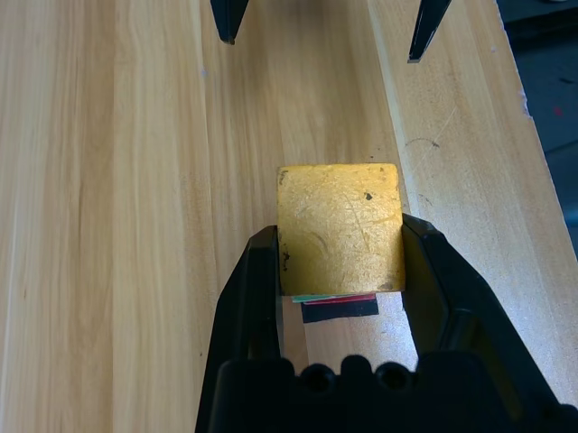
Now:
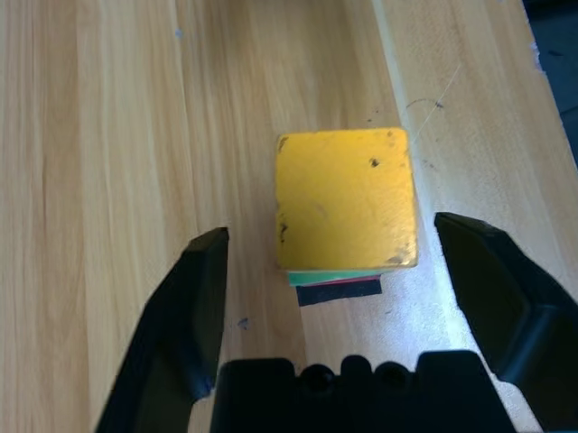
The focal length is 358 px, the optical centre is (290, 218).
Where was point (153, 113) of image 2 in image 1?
[178, 144]
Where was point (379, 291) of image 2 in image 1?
[376, 312]
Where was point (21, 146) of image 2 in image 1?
[61, 170]
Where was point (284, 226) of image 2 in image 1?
[287, 255]
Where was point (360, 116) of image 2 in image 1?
[364, 153]
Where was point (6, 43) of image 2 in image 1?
[54, 80]
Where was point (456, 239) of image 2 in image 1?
on the gripper
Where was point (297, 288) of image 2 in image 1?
[302, 305]
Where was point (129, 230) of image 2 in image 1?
[153, 249]
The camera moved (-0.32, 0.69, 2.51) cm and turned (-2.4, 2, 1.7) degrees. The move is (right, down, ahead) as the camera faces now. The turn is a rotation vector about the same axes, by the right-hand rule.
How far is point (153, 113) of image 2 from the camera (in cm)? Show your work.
Same point in image 1: (178, 144)
Lens distortion: small
Without the rotation = (178, 144) rotated by (2.4, -2, -1.7) degrees = (161, 131)
Parallax in y = 131 - 113 = 18 px
Pixels from centre = 131 - 218 = -87 px
Depth = (focal length · move down - pixels from centre · move ahead) / parallax = (358 · 0.69 - (-87) · 2.51) / 18 = (247.02 - (-218.37)) / 18 = 465.39 / 18 = 25.9 cm
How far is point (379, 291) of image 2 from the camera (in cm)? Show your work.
Same point in image 1: (376, 312)
Lens distortion: small
Without the rotation = (376, 312) rotated by (2.4, -2, -1.7) degrees = (365, 293)
Parallax in x = 365 - 379 = -14 px
Pixels from centre = 365 - 290 = 75 px
Depth = (focal length · move right - pixels from centre · move ahead) / parallax = (358 · (-0.32) - 75 · 2.51) / (-14) = (-114.56 - 188.25) / (-14) = -302.81 / (-14) = 21.6 cm
